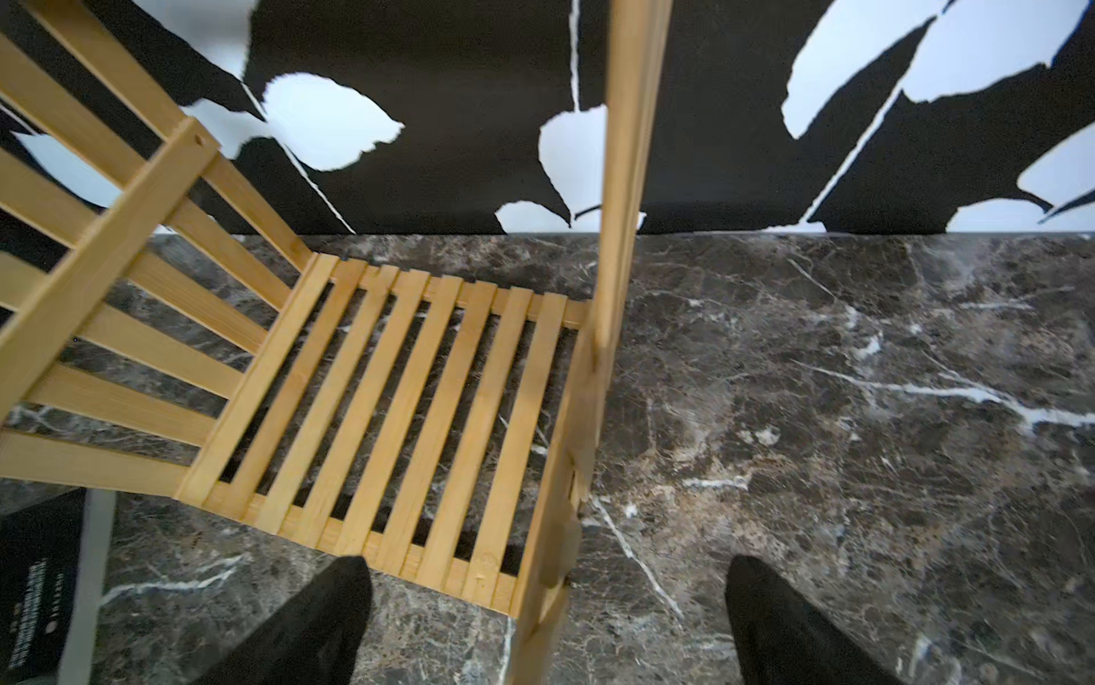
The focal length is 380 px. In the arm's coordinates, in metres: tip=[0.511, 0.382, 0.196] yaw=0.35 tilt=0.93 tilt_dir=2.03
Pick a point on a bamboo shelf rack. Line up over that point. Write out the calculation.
Bamboo shelf rack: pixel (108, 238)
Where the gripper would land: (584, 563)
Gap right in the picture ≈ -0.245 m
Gap up in the picture ≈ 0.146 m
Picture right, in the arm's axes = (cos(yaw), sin(yaw)) = (cos(0.35), sin(0.35)) = (0.939, 0.343)
Picture up, in the arm's axes = (-sin(yaw), cos(yaw)) = (-0.343, 0.939)
Move = gap right × picture right + gap up × picture up = -0.245 × (0.939, 0.343) + 0.146 × (-0.343, 0.939) = (-0.280, 0.053) m
Goal = tip + move = (0.511, 0.382) + (-0.280, 0.053) = (0.231, 0.435) m
Length of the move = √((-0.280)² + 0.053²) = 0.285 m
Lined up before moving (within 0.02 m)? 0.285 ≥ 0.02, so no
